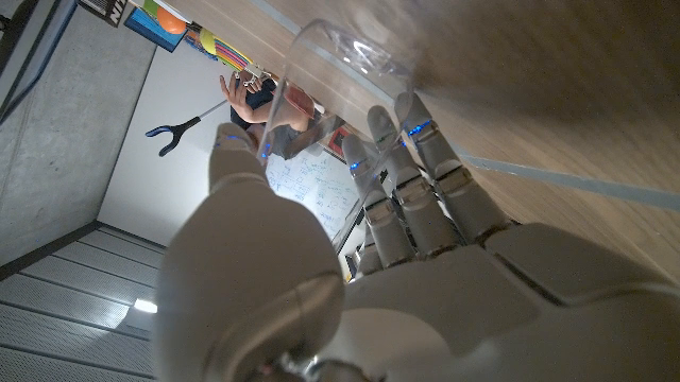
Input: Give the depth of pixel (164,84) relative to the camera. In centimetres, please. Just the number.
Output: 180
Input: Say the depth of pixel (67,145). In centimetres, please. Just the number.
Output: 142
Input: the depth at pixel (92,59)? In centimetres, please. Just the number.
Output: 133
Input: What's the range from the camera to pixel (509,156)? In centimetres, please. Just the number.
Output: 15
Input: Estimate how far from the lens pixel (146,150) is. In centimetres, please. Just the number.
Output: 190
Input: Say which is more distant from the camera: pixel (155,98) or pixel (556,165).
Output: pixel (155,98)
